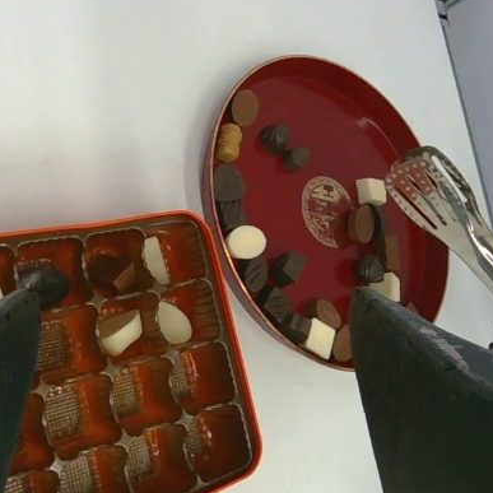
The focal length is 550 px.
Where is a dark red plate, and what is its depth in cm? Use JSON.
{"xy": [316, 98], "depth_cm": 56.2}
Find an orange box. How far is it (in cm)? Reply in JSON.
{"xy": [140, 440], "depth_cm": 34.5}
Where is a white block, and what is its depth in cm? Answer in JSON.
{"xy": [368, 185], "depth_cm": 54.8}
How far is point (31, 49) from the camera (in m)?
0.409
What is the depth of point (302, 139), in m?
0.534
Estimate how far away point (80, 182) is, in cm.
40.5
